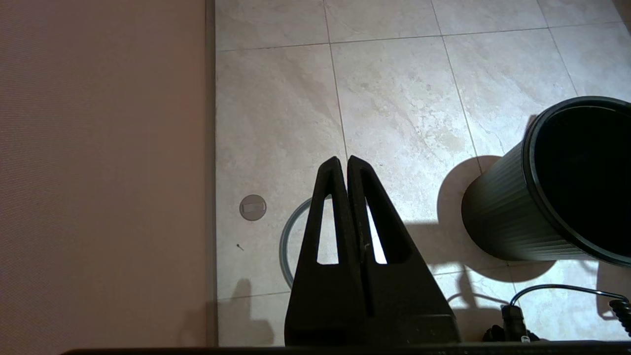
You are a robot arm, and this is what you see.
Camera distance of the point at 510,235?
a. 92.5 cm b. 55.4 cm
b
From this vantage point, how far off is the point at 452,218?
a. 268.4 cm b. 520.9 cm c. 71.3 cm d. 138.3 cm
c
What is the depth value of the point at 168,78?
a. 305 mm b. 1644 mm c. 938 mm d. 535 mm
d
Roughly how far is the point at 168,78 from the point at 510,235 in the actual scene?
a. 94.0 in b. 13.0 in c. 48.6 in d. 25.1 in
d
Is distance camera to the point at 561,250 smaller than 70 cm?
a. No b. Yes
b
